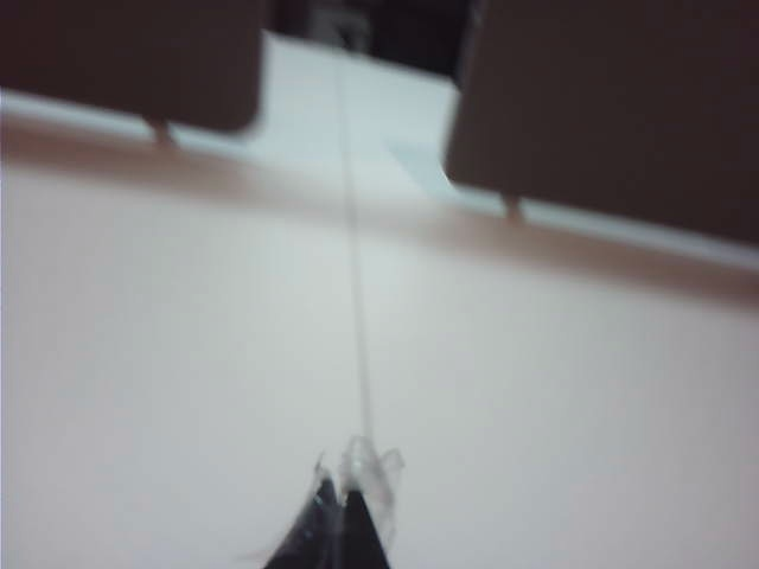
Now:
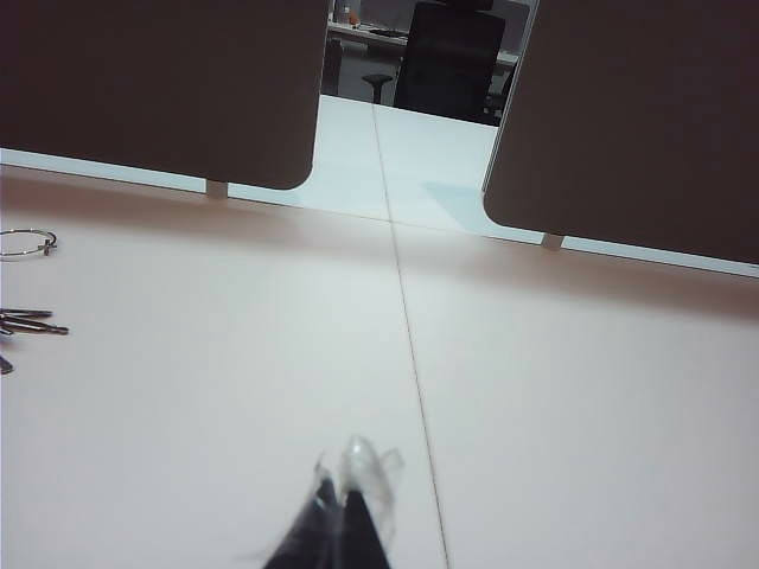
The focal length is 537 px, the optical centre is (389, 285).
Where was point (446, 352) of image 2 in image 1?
[394, 315]
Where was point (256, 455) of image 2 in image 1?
[181, 410]
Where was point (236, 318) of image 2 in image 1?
[175, 272]
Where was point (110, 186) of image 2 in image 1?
[54, 132]
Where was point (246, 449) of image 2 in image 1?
[170, 404]
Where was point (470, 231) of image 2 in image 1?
[430, 195]
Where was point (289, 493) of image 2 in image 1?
[213, 449]
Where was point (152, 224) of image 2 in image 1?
[94, 173]
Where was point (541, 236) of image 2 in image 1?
[504, 208]
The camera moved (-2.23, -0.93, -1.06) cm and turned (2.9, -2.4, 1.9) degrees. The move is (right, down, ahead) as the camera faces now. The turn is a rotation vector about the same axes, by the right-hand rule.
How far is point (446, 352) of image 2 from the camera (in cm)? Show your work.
Match in image 1: (394, 315)
Lens distortion: small
Corrected for the turn = (394, 315) rotated by (-2.9, 2.4, -1.9) degrees = (418, 342)
Disparity in x = 418 − 446 = -28 px
Pixels from centre = 418 − 389 = 29 px
Depth = (focal length × move right − pixels from centre × move ahead) ÷ disparity = (537 × (-2.23) − 29 × (-1.06)) ÷ (-28) = (-1197.51 − (-30.74)) ÷ (-28) = -1166.77 ÷ (-28) = 41.7 cm
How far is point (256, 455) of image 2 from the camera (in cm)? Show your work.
Match in image 1: (181, 410)
Lens distortion: small
Corrected for the turn = (181, 410) rotated by (-2.9, 2.4, -1.9) degrees = (209, 443)
Disparity in x = 209 − 256 = -47 px
Pixels from centre = 209 − 389 = -180 px
Depth = (focal length × move right − pixels from centre × move ahead) ÷ disparity = (537 × (-2.23) − (-180) × (-1.06)) ÷ (-47) = (-1197.51 − 190.8) ÷ (-47) = -1388.31 ÷ (-47) = 29.5 cm
